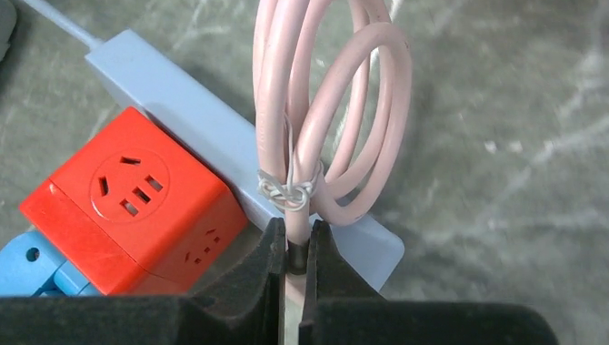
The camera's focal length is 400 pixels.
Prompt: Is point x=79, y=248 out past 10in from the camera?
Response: No.

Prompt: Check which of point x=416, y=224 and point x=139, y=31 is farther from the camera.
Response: point x=139, y=31

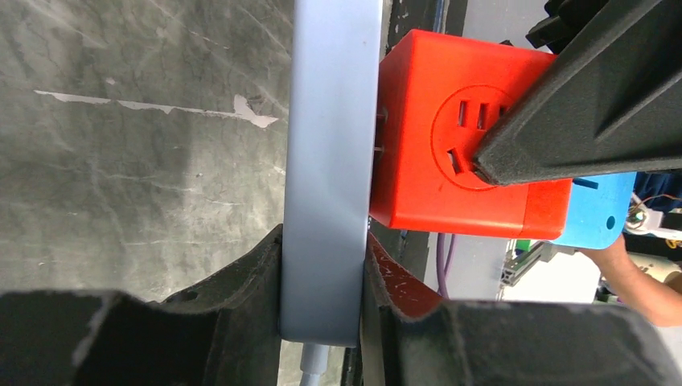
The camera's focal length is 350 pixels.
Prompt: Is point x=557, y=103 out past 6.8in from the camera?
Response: No.

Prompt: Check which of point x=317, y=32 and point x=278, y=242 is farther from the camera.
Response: point x=278, y=242

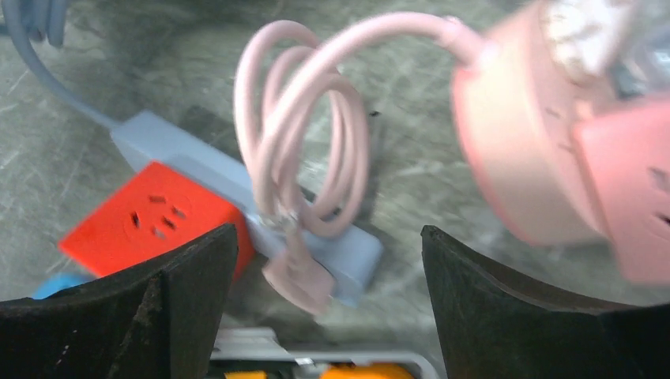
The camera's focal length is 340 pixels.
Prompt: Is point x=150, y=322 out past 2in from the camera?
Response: Yes.

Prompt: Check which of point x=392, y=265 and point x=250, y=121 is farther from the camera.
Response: point x=392, y=265

